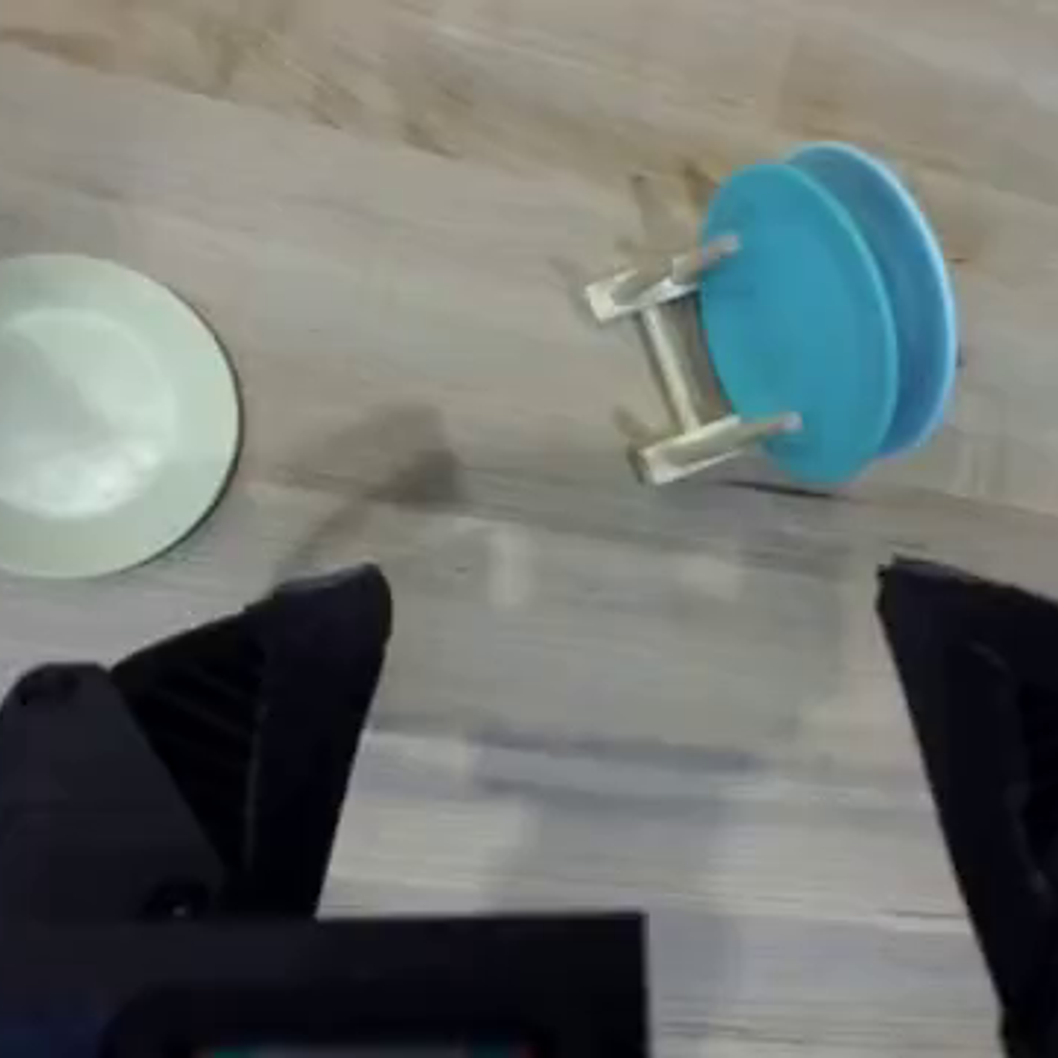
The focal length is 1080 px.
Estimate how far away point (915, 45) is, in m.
0.47
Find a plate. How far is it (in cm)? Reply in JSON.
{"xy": [69, 412], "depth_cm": 38.1}
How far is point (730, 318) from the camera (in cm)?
40.9
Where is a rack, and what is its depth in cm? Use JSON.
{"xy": [674, 371], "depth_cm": 43.1}
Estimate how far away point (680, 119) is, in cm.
44.1
